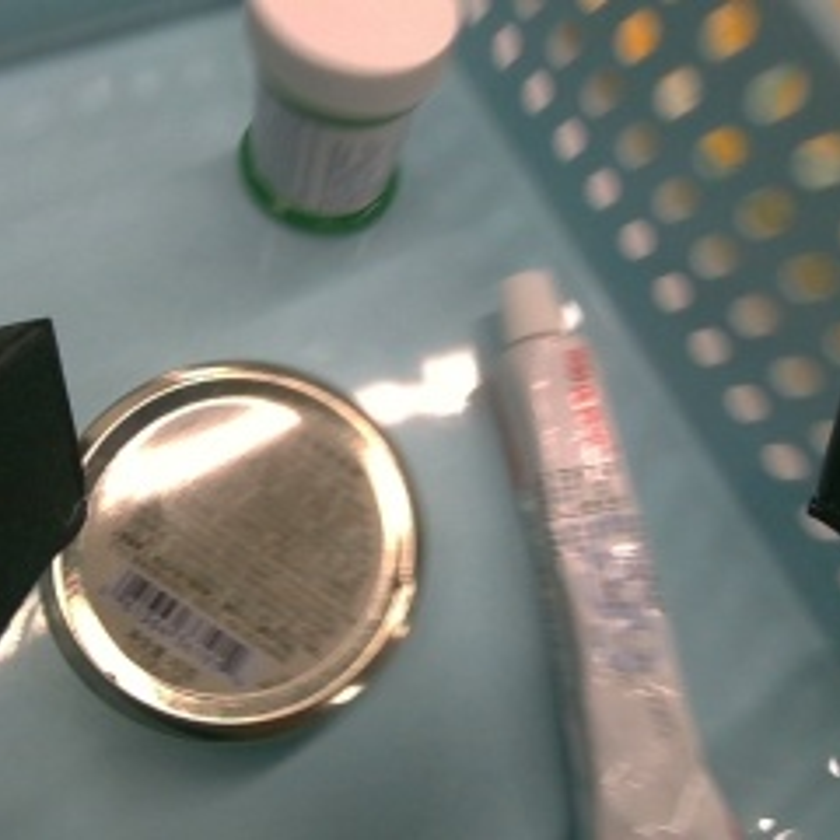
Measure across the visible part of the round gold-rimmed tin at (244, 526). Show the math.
Actual size ≈ 6.5 cm
Edge pixels: (194, 730), (283, 374)
Size in pixels = √((283 - 194)² + (730 - 374)²) = 367 px
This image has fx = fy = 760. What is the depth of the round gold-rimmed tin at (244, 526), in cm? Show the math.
Depth = focal length × actual size / size in pixels = 760 × 6.5 / 367 = 13.5 cm
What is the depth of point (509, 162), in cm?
20.2
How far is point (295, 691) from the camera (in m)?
0.13
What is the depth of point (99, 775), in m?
0.14
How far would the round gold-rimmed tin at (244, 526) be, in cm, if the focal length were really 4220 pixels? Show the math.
Depth = focal length × actual size / size in pixels = 4220 × 6.5 / 367 = 74.7 cm
